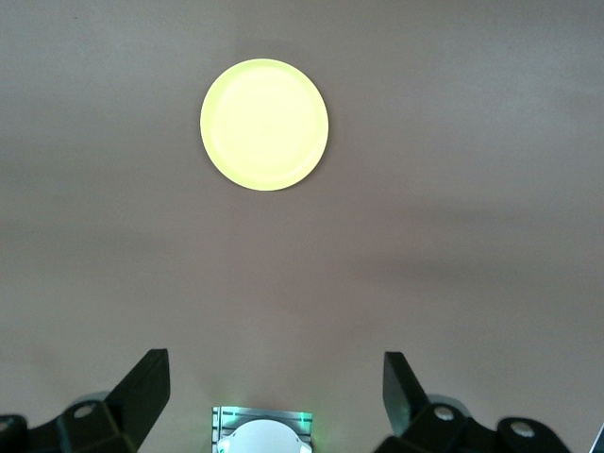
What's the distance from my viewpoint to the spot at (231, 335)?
Approximately 25.6 inches

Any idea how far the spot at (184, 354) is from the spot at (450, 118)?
Approximately 23.6 inches

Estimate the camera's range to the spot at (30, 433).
Approximately 4.1 inches

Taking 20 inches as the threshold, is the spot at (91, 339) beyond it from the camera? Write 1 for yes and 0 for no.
1

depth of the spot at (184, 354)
Approximately 26.1 inches

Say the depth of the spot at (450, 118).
Approximately 21.2 inches

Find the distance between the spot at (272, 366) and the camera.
Approximately 26.4 inches

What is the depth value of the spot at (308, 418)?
Approximately 27.8 inches

